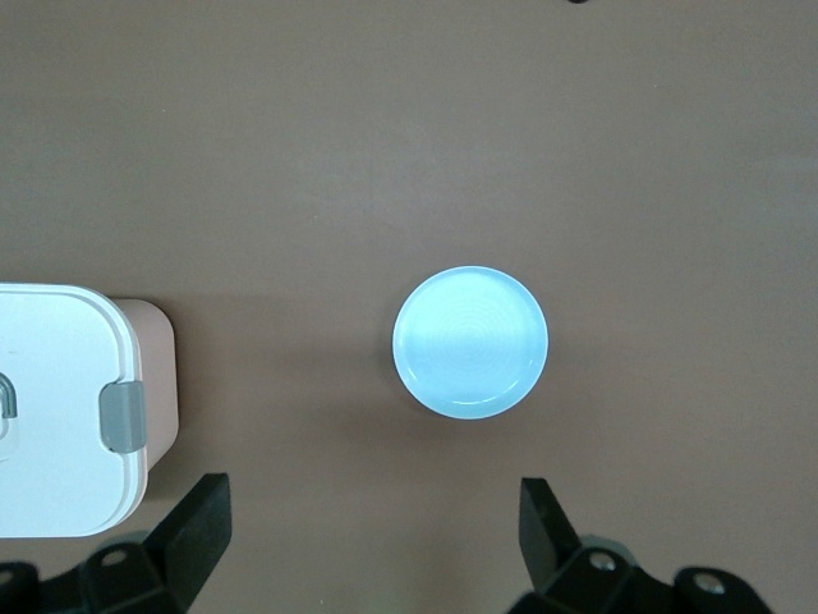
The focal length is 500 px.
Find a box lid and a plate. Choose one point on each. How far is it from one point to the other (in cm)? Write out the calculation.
Box lid: pixel (72, 406), depth ≈ 45.4 cm
Plate: pixel (469, 339), depth ≈ 59.7 cm
Difference in the image plane ≈ 38.8 cm
Depth difference = 59.7 - 45.4 = 14.3 cm
Total distance = √(difference in the image plane² + depth difference²) = √(38.8² + 14.3²) = 41.4 cm
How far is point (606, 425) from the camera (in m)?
0.614
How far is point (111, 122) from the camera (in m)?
0.566
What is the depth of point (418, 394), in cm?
59.3
